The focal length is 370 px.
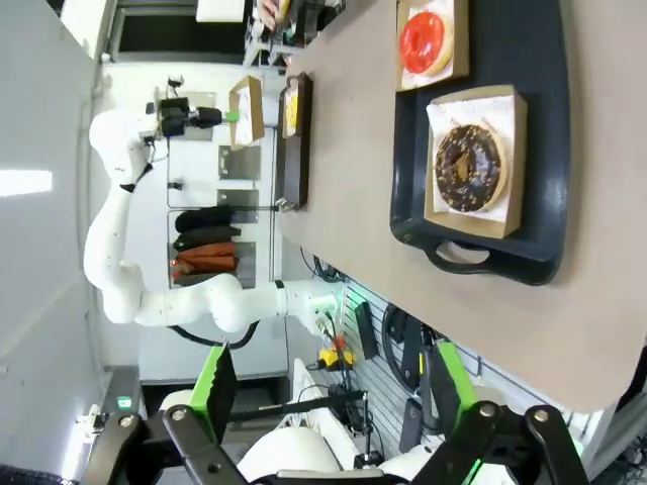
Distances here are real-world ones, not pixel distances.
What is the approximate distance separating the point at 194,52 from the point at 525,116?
4788mm

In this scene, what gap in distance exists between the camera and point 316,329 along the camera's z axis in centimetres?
115.4

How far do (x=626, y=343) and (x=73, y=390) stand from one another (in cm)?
434.9

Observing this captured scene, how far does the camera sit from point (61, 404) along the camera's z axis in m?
2.699

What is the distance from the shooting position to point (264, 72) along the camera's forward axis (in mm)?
4172

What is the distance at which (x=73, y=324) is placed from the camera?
3.352m

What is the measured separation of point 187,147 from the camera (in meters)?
4.127

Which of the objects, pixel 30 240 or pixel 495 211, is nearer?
pixel 495 211

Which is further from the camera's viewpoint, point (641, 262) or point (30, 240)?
point (30, 240)

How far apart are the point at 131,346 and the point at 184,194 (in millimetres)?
2169

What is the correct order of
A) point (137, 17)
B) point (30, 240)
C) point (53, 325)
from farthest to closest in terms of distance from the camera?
1. point (137, 17)
2. point (53, 325)
3. point (30, 240)

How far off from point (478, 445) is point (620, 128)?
0.933ft

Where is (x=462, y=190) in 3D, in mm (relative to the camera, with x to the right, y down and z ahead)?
(146, -63, 366)

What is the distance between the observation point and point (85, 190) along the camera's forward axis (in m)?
3.733

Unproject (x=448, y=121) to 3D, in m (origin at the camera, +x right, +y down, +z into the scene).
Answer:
(0.140, -0.146, 0.382)

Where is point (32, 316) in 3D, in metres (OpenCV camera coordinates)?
(-2.452, 0.557, 2.359)

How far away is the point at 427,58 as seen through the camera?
40.1 cm

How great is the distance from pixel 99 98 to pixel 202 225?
2160mm

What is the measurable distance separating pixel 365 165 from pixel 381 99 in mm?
127

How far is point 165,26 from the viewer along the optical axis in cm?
382.0

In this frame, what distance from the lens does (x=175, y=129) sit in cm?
74.4

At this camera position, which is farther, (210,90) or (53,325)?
(210,90)

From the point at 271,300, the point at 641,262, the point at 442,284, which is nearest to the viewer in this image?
the point at 641,262
